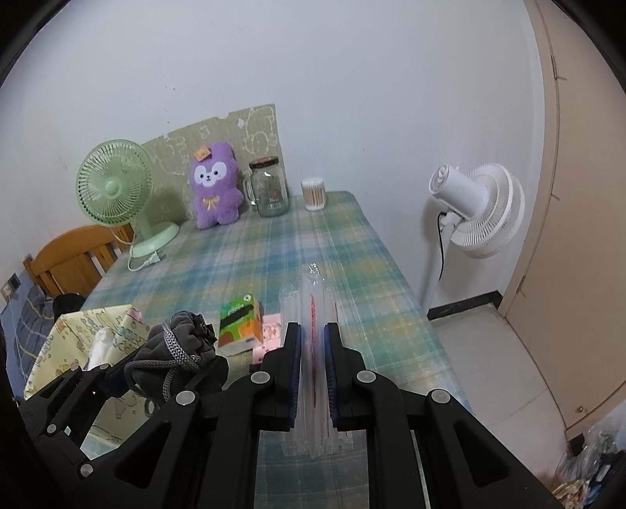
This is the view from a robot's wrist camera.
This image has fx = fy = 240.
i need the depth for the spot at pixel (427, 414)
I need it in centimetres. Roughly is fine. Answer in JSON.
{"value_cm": 6}

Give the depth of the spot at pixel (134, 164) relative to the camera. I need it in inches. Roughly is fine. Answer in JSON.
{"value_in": 16}

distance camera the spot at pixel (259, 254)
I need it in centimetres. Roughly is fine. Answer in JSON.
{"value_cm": 45}

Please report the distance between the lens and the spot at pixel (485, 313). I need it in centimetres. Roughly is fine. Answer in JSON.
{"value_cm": 107}

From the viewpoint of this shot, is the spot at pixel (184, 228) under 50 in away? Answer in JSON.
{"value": true}

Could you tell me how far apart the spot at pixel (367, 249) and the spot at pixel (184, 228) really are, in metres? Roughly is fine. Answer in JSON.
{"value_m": 0.51}

